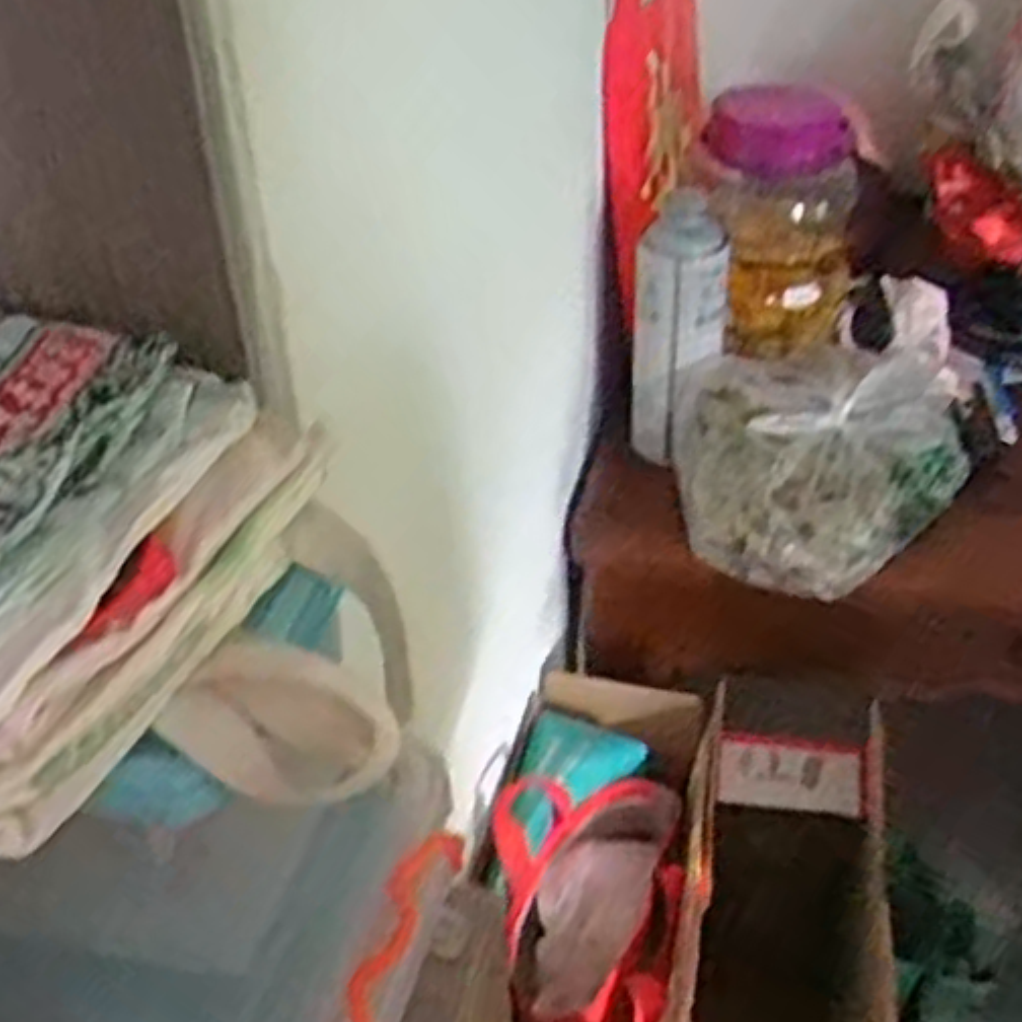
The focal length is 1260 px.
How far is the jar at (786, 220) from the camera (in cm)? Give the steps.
Edges: (777, 83), (777, 355)
True size ≈ 25.9 cm
Size in the image = 355 - 83 = 272 px
Depth = focal length * true size / size in the image = 1260 * 25.9 / 272 = 120.0 cm
